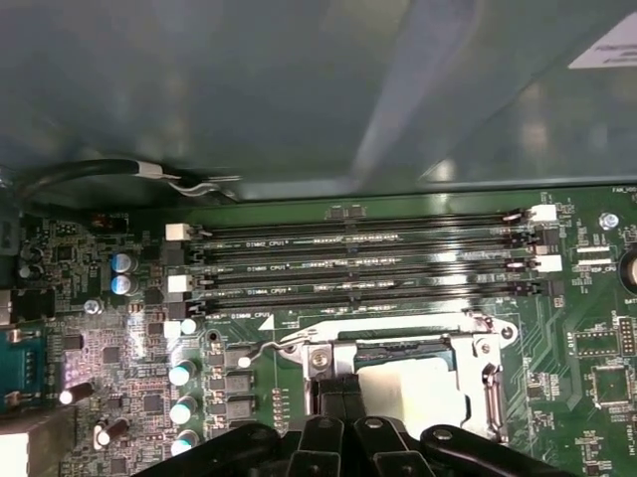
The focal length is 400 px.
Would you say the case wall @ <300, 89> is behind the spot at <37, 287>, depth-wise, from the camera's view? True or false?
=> False.
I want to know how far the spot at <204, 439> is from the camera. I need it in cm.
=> ~16.3cm.
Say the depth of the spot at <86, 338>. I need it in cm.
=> ~16.5cm.
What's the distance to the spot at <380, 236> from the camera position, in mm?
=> ~171mm.
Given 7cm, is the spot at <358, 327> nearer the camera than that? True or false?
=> False.
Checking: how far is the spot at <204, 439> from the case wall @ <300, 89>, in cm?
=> ~14.6cm.
